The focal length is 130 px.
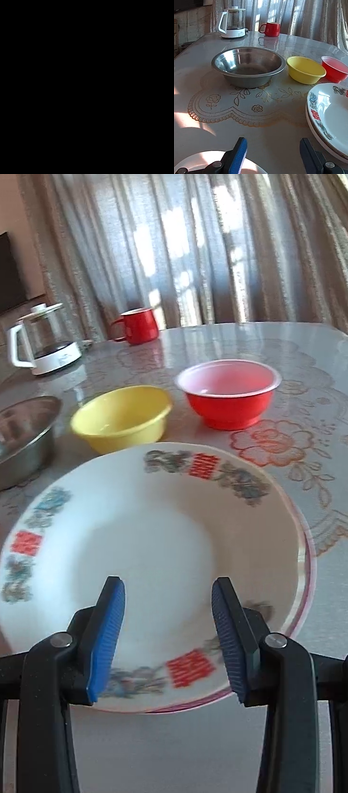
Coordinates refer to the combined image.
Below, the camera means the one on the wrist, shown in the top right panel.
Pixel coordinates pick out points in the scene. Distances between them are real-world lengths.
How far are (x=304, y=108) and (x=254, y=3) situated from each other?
5.755 ft

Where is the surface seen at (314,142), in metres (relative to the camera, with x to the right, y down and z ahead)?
(0.090, 0.092, 0.181)

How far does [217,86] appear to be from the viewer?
0.935 ft

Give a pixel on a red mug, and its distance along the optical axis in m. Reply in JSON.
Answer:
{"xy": [270, 28], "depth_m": 0.675}

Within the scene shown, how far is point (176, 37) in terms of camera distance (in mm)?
1650

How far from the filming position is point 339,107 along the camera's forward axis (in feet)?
0.792

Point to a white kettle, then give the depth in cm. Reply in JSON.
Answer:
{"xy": [233, 22], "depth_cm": 57.9}

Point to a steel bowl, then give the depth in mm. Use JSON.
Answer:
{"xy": [247, 65], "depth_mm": 339}

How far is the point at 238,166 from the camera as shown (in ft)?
0.248

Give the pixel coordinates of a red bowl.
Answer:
[335,68]

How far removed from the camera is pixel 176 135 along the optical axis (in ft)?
0.562

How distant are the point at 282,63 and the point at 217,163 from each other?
25.5cm

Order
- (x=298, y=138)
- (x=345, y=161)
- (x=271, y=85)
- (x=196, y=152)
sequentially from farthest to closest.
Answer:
(x=271, y=85) → (x=298, y=138) → (x=196, y=152) → (x=345, y=161)

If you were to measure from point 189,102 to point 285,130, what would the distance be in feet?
0.673

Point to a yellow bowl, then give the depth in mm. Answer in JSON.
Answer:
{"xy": [304, 68], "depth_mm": 369}

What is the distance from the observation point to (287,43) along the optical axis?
63.2 cm

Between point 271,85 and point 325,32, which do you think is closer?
point 271,85

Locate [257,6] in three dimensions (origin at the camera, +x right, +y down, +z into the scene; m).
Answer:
(-0.082, -1.157, 1.507)

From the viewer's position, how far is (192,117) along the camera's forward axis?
207mm

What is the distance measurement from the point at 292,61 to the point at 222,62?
0.197 meters

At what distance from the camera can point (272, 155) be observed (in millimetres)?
163

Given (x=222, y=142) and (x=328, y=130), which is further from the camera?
(x=328, y=130)
